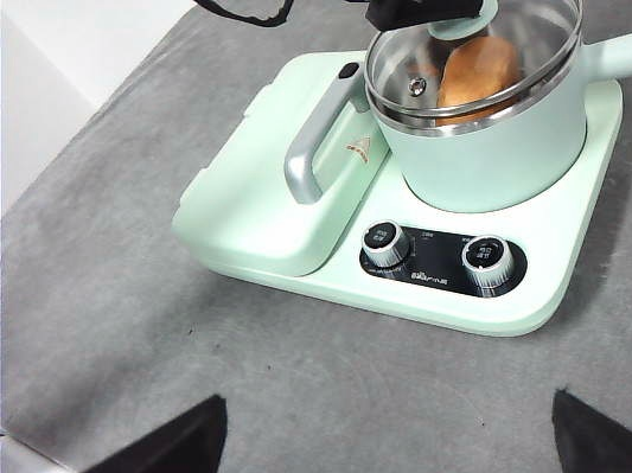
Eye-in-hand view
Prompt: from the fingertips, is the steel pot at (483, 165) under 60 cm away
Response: yes

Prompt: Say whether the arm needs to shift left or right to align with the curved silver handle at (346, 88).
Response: left

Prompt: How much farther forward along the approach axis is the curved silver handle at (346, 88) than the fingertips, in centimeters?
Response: 36.7

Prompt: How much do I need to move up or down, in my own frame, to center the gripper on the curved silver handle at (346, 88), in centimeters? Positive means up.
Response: 6.2

